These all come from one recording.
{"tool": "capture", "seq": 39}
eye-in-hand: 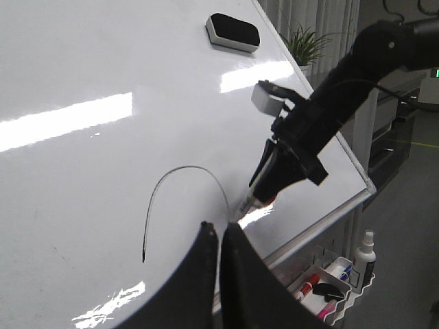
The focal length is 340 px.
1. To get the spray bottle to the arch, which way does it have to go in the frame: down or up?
up
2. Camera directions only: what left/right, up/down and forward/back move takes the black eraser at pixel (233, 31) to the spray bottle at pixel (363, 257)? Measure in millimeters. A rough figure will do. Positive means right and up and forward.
261, -444, 25
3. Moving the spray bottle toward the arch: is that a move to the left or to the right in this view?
left
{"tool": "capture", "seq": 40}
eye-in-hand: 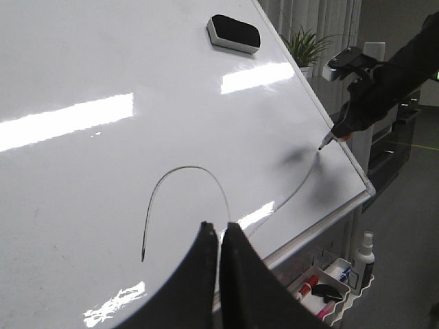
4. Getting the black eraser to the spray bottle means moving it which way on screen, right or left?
right
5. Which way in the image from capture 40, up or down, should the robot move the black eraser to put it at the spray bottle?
down
